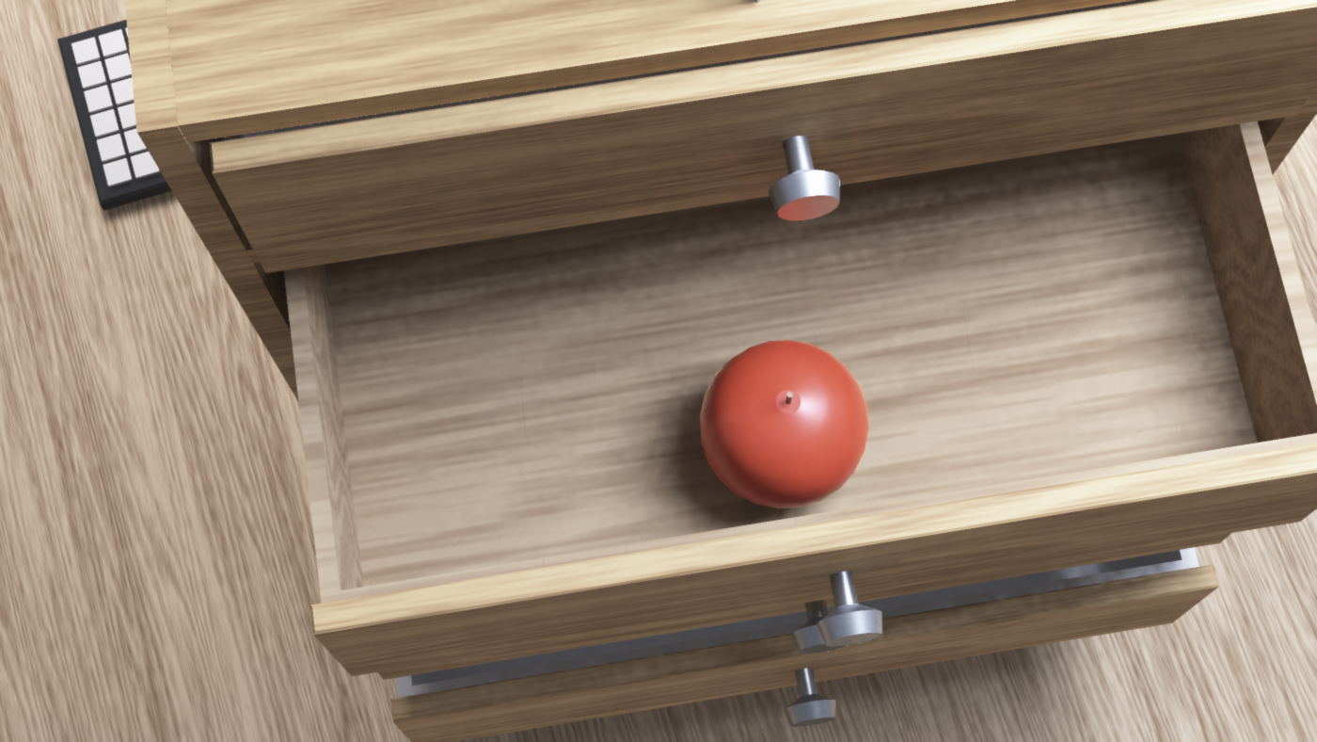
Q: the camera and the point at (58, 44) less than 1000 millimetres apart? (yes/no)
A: No.
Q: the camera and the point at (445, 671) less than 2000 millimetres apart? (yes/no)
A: Yes.
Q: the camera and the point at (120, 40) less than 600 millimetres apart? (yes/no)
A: No.
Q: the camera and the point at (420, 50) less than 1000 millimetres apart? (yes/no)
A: Yes.
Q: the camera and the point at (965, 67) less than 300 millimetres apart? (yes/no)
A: No.
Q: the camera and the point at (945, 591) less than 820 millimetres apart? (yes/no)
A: No.
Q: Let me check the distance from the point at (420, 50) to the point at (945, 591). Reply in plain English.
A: About 546 millimetres apart.
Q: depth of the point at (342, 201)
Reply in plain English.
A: Roughly 757 millimetres from the viewpoint.
